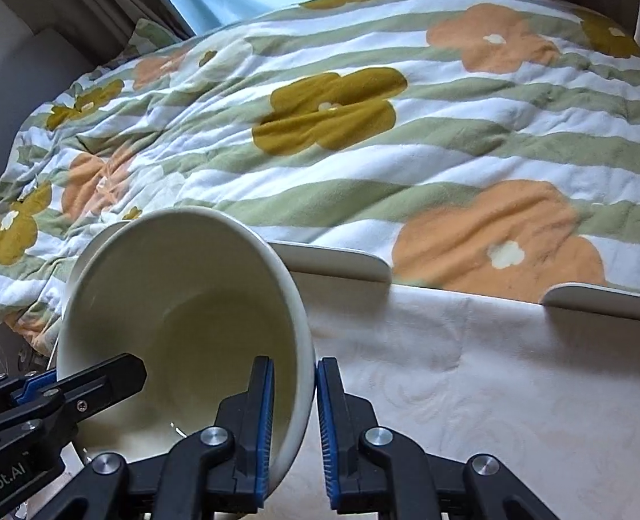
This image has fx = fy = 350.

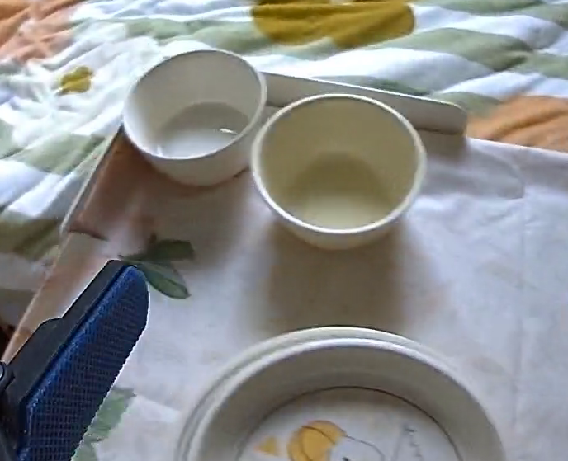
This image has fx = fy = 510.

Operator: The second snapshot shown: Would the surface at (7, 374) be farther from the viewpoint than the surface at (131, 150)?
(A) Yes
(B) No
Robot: B
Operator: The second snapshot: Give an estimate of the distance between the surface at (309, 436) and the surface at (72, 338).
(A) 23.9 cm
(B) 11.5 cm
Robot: A
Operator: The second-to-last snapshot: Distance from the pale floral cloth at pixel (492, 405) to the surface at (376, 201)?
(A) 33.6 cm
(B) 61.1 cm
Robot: A
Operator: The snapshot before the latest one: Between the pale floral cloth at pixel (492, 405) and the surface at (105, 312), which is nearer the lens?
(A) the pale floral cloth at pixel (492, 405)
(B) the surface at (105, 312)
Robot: B
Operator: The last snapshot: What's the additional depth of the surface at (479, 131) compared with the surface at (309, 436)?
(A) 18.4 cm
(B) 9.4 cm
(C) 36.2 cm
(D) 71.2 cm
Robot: C
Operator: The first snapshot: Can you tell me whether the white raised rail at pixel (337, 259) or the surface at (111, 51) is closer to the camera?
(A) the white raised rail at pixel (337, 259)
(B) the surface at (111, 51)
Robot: A
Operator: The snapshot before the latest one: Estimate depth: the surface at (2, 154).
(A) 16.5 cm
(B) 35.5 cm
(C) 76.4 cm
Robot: C
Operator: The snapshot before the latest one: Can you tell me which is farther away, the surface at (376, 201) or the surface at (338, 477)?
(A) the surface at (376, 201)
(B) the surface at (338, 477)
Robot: A
